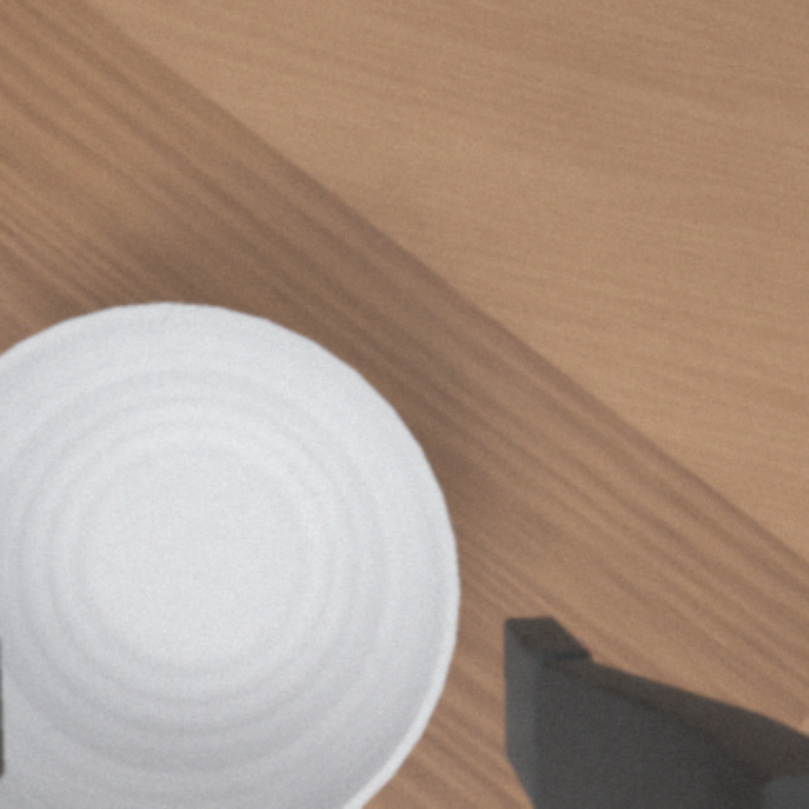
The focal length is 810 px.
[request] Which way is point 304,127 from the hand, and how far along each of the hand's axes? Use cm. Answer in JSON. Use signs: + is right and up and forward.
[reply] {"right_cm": 0.9, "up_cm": 13.5, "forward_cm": 11.5}
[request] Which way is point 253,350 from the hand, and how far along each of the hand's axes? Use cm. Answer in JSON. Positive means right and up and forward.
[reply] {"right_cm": -0.5, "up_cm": 6.4, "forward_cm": 8.5}
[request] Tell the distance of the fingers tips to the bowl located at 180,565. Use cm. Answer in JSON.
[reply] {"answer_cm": 11.6}
